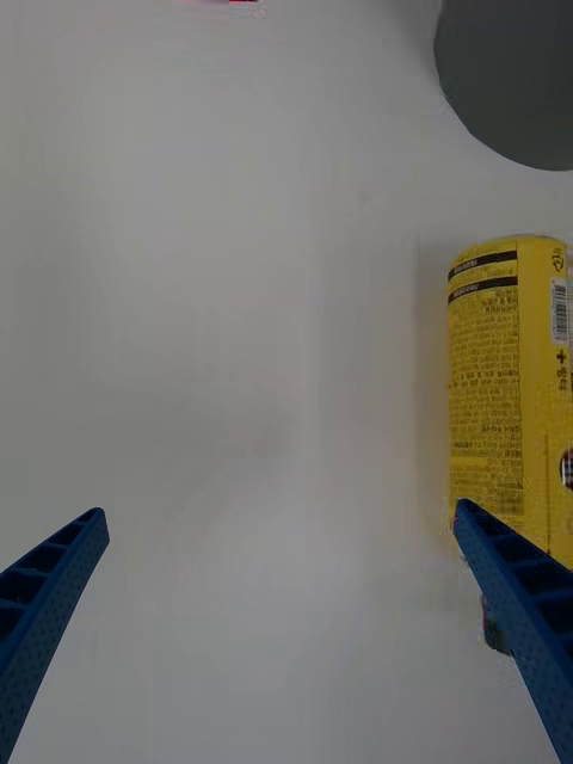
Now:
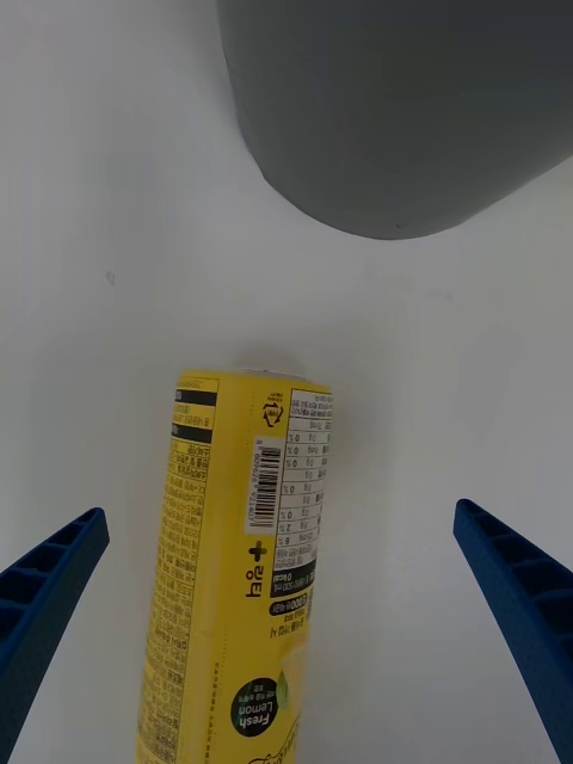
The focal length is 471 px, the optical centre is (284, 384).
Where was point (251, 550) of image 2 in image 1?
[557, 356]
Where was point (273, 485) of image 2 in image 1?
[564, 311]
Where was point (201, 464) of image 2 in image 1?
[511, 301]
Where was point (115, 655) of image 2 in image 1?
[402, 490]
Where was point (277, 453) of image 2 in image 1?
[563, 289]
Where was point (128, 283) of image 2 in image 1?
[375, 205]
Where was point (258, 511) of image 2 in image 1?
[558, 329]
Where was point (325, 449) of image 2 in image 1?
out of view
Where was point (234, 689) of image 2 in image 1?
[559, 454]
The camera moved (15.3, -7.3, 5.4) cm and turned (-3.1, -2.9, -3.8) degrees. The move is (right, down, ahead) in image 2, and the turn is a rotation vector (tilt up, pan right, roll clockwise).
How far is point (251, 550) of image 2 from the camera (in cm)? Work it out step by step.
Match in image 1: (557, 356)
Lens distortion: small
Without the rotation = (557, 356) rotated by (3.1, 2.9, 3.8) degrees = (593, 349)
Disparity in x = 593 - 251 = 342 px
Pixels from centre = 593 - 284 = 309 px
Depth = (focal length * move right - pixels from centre * move ahead) / disparity = (471 * 15.3 - 309 * 5.4) / 342 = (7206.3 - 1668.6) / 342 = 5537.7 / 342 = 16.2 cm
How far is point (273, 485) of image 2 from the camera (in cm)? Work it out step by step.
Match in image 1: (564, 311)
Lens distortion: small
Without the rotation = (564, 311) rotated by (3.1, 2.9, 3.8) degrees = (605, 302)
Disparity in x = 605 - 273 = 332 px
Pixels from centre = 605 - 284 = 321 px
Depth = (focal length * move right - pixels from centre * move ahead) / disparity = (471 * 15.3 - 321 * 5.4) / 332 = (7206.3 - 1733.4) / 332 = 5472.9 / 332 = 16.5 cm
